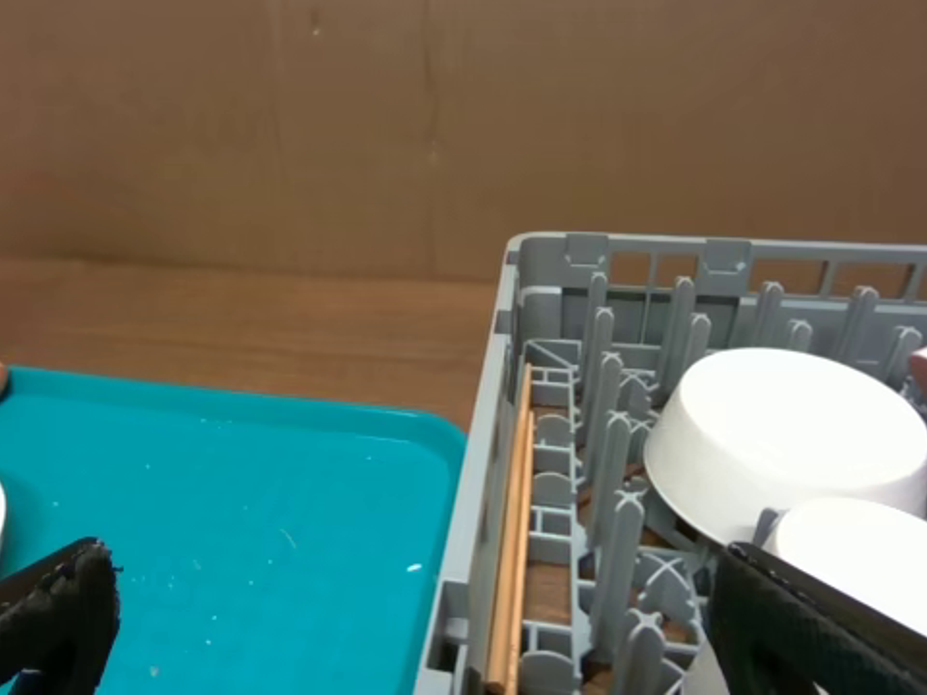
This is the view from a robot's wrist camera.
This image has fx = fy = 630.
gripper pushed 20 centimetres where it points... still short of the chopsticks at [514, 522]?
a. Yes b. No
b
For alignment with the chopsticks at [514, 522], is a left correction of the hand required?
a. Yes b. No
b
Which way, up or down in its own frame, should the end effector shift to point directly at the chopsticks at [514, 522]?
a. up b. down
b
